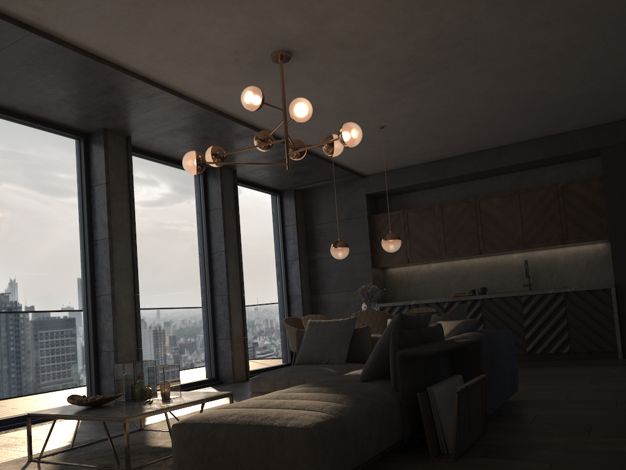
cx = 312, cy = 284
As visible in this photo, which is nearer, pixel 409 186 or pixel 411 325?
pixel 411 325

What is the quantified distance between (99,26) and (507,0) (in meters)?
3.04

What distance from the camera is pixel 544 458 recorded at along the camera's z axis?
2.72 m

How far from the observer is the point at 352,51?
4.65 meters

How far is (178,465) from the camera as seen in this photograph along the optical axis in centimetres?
259

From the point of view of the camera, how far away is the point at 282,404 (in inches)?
104

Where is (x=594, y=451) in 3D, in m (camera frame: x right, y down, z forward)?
(1.44, 0.86, 2.77)

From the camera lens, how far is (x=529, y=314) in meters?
7.43

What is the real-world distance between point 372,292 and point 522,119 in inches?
112

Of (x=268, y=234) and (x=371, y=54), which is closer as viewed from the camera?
(x=371, y=54)

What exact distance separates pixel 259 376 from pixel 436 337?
169cm

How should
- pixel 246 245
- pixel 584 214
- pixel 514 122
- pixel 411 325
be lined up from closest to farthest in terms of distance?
pixel 411 325 → pixel 514 122 → pixel 584 214 → pixel 246 245

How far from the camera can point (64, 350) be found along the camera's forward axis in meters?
5.52

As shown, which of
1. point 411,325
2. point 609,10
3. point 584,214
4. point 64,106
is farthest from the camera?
point 584,214

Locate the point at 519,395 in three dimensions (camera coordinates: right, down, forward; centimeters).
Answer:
(178, 96, 465)

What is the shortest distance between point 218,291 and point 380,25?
13.9ft

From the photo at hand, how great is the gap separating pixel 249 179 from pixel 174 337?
9.33ft

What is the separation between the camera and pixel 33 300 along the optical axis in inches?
208

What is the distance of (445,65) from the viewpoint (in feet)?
16.6

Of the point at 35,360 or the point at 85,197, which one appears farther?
the point at 85,197

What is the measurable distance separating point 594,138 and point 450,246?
7.79ft

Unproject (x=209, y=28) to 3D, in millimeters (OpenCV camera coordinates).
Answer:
(-794, -1960, 4136)

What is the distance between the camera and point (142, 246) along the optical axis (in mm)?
6536
